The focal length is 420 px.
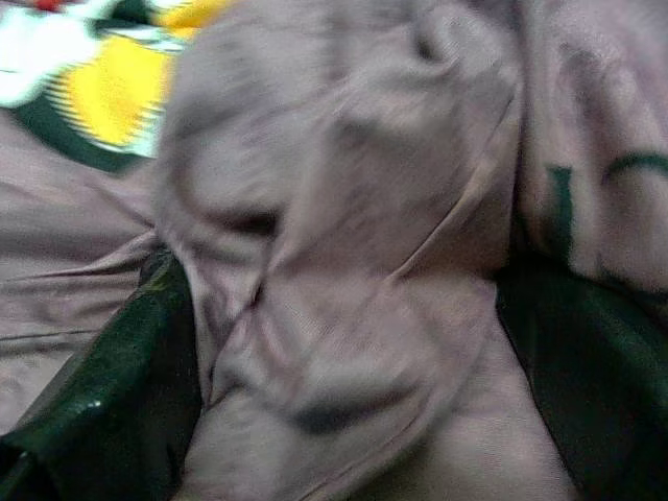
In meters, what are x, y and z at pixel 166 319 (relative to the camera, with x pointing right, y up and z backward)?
(-0.027, -0.012, -0.068)

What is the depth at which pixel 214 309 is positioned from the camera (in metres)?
0.079

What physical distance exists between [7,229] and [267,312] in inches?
2.48

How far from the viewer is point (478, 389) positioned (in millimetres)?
82

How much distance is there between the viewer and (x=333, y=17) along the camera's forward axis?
8.0cm

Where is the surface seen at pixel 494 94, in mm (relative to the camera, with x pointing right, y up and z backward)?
(28, 27, -74)

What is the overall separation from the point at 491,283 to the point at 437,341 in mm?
20

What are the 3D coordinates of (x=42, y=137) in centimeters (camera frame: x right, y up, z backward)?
(-7.3, 2.8, -10.6)

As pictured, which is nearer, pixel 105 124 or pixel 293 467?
pixel 293 467

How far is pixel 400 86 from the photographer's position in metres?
0.071

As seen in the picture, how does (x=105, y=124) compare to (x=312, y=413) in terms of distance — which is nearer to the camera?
(x=312, y=413)

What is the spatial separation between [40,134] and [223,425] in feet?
0.285

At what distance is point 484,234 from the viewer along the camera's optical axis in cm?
8.2

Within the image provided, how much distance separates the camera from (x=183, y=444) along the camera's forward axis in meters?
0.071

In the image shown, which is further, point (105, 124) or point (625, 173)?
point (105, 124)

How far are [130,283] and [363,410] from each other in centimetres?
5.7

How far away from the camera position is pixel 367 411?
70mm

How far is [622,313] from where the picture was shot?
0.217 feet

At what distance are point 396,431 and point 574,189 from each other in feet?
0.170

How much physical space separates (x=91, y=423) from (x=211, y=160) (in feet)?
0.150

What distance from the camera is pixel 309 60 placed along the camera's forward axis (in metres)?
0.077
